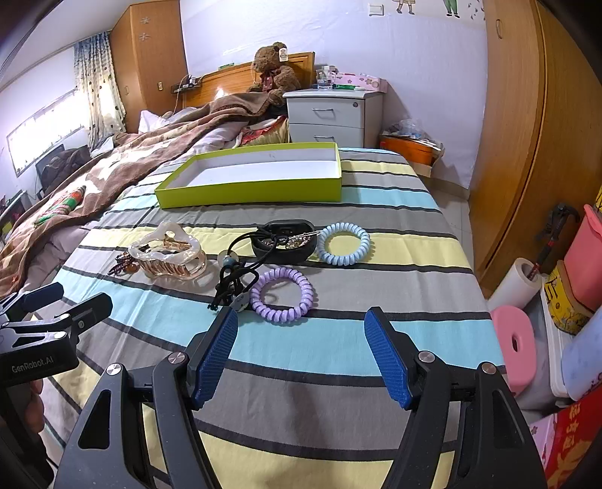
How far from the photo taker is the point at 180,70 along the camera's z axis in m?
1.54

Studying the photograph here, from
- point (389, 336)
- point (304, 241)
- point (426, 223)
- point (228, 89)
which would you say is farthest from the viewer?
point (228, 89)

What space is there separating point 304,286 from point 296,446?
122 millimetres

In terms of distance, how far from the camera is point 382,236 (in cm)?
23.1

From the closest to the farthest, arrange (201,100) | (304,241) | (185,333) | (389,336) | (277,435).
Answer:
(389,336) < (277,435) < (185,333) < (304,241) < (201,100)

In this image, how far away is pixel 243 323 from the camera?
171 millimetres

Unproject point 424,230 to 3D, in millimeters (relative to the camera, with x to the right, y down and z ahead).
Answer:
(140, -25, 233)

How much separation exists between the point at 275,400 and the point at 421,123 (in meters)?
1.48

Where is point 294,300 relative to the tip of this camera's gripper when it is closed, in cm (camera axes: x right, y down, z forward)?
(-0.5, 0.2, 5.4)

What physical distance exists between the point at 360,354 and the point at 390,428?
0.189 ft

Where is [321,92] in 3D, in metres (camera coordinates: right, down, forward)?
(0.101, -0.731, 0.874)

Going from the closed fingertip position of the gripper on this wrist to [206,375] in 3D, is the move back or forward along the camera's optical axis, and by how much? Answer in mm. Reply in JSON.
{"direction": "back", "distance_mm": 58}

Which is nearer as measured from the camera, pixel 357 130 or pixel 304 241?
pixel 304 241

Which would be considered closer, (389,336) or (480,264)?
(389,336)

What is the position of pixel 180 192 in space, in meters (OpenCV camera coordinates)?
(-0.170, -0.085, 0.293)

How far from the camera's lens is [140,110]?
153.6 cm

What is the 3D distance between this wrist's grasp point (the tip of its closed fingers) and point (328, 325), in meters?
0.04

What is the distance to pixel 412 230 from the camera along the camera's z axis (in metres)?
0.23

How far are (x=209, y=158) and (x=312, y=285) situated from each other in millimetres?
353

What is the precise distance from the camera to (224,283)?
0.571 ft

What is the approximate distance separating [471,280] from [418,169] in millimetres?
1077

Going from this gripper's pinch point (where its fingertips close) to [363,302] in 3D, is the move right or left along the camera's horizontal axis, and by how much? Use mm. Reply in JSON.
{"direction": "right", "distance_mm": 50}

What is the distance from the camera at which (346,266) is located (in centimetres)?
20.5

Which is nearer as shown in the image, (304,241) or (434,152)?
(304,241)

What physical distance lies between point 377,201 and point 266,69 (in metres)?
1.25

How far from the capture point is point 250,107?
1.05 metres

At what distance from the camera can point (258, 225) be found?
259 millimetres
